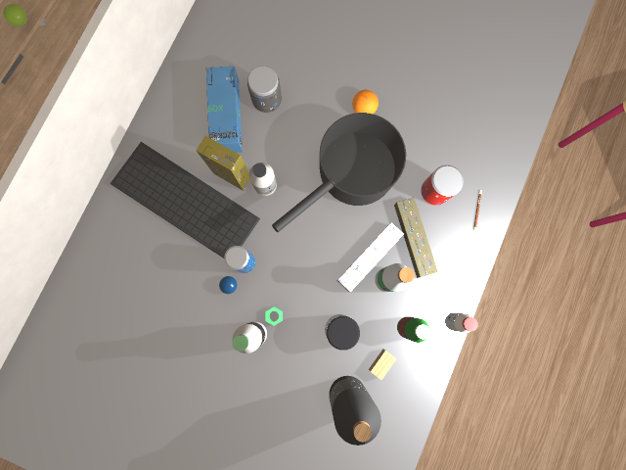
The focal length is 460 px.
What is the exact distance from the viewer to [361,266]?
3.560ft

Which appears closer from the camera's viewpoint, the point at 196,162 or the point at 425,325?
the point at 425,325

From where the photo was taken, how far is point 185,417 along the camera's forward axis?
1072mm

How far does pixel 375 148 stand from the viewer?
1.16m

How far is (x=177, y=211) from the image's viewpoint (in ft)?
3.69

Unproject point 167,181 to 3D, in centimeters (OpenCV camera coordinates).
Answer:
(-35.9, -13.2, 113.3)

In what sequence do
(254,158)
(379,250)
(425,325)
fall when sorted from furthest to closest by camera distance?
(254,158) > (379,250) > (425,325)

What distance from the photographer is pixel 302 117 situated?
1.18 meters

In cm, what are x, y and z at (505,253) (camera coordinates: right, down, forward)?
(83.7, 7.9, 197.9)

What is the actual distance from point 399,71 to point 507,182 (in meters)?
0.40

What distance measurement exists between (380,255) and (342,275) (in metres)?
0.10

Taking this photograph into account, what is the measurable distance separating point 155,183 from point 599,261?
186.0cm

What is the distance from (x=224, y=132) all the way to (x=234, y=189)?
5.58 inches

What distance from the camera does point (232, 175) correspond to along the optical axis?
1.02 metres

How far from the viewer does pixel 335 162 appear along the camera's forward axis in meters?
1.16

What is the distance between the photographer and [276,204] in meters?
1.15
